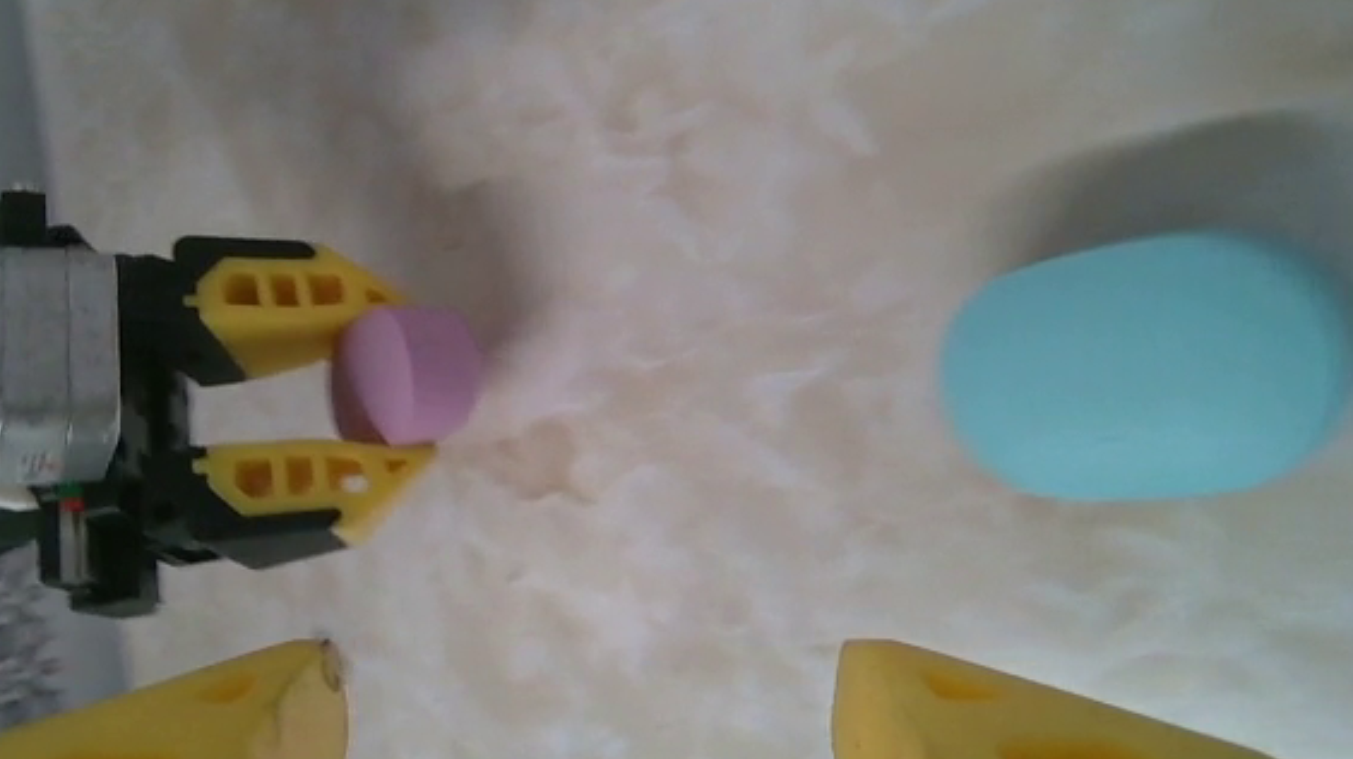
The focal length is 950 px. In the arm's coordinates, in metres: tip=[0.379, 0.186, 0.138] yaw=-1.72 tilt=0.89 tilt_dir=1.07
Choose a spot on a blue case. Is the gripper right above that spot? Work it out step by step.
Blue case: at (1149, 368)
Going straight down, the gripper lands at: (1040, 469)
Gap right in the image: about 0.015 m
Gap up in the image: about 0.020 m
Image right, in the arm's axes = (cos(yaw), sin(yaw)) = (cos(-1.72), sin(-1.72)) = (-0.149, -0.989)
Image up, in the arm's axes = (-sin(yaw), cos(yaw)) = (0.989, -0.149)
Move = gap right * image right + gap up * image up = 0.015 * (-0.149, -0.989) + 0.020 * (0.989, -0.149) = (0.018, -0.018) m
New position = tip + move = (0.379, 0.186) + (0.018, -0.018) = (0.397, 0.168) m
Length of the move = sqrt(0.018^2 + (-0.018)^2) = 0.025 m
Lined up (within 0.02 m)? 0.025 >= 0.02, so no
